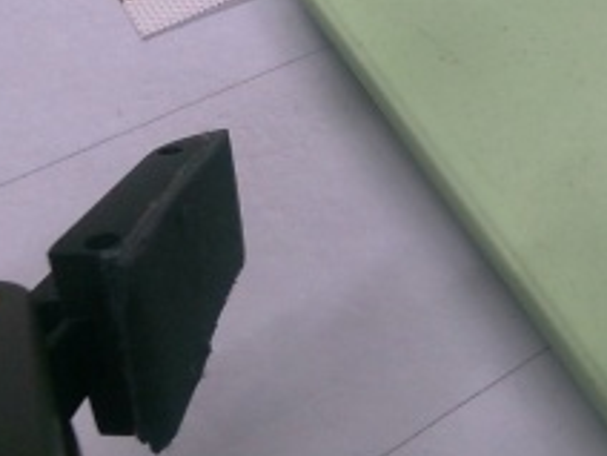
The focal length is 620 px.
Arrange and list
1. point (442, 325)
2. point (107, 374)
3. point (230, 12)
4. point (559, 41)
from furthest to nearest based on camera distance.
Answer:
point (230, 12) > point (559, 41) > point (442, 325) > point (107, 374)

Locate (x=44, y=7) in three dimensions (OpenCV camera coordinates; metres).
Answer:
(-0.065, -0.057, 0.176)

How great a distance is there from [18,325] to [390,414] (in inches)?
2.79

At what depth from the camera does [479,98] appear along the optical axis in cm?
14.4

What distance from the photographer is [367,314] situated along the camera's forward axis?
0.423ft

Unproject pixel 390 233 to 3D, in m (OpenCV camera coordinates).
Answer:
(0.020, 0.001, 0.137)

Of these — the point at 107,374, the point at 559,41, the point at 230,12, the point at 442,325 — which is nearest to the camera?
the point at 107,374

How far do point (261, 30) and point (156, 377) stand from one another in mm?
109

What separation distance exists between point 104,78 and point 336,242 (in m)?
0.07

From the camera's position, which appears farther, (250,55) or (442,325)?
(250,55)

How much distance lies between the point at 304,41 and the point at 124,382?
0.357 ft

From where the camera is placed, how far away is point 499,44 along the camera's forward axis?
149 mm

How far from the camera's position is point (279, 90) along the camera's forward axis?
15.7 cm

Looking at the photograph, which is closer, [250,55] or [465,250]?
[465,250]

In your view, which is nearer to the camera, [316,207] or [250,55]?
[316,207]

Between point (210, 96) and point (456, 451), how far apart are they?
3.94 inches

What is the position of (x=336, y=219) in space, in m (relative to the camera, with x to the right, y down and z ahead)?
(0.008, -0.002, 0.139)

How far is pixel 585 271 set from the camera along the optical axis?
0.398ft

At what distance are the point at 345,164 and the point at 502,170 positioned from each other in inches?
1.43

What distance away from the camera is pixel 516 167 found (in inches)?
5.27

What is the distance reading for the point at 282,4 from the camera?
0.17 meters

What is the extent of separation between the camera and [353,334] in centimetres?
12.8

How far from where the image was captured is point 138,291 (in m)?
0.08
